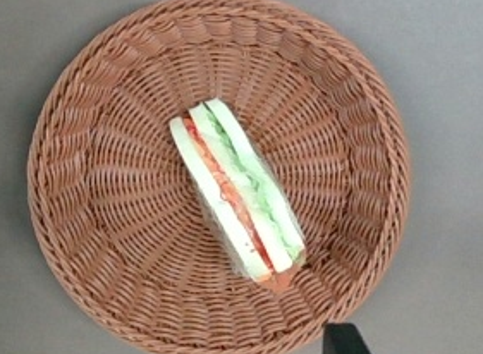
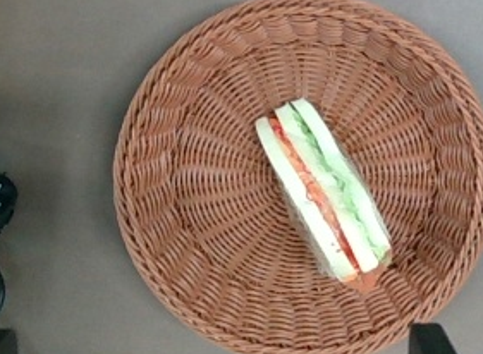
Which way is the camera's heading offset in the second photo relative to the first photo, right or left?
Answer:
Left.
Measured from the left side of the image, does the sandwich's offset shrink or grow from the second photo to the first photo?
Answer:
Shrink.
